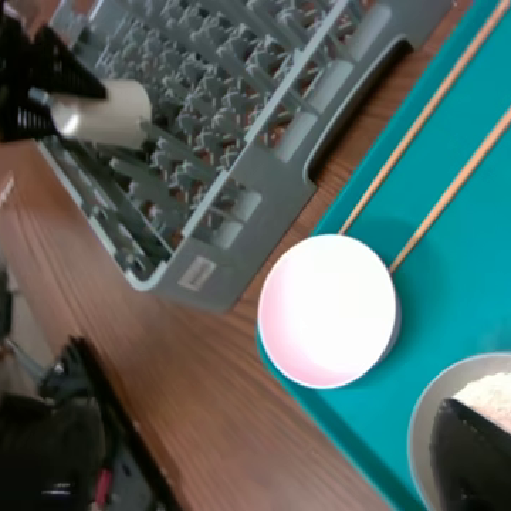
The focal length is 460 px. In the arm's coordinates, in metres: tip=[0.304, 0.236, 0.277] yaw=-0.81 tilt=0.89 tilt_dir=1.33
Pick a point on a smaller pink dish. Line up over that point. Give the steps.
Smaller pink dish: at (330, 310)
Spot straight below the gripper: (485, 400)
Error right in the picture ≈ -0.114 m
Error up in the picture ≈ 0.072 m
Picture right, in the arm's axes = (cos(yaw), sin(yaw)) = (cos(-0.81), sin(-0.81)) = (0.689, -0.724)
Picture up, in the arm's axes = (-sin(yaw), cos(yaw)) = (0.724, 0.689)
Move = error right × picture right + error up × picture up = -0.114 × (0.689, -0.724) + 0.072 × (0.724, 0.689) = (-0.026, 0.132) m
Target = tip + move = (0.304, 0.236) + (-0.026, 0.132) = (0.278, 0.368) m
Distance to move = √((-0.026)² + 0.132²) = 0.135 m
Lined up before moving (within 0.02 m)? 0.135 ≥ 0.02, so no
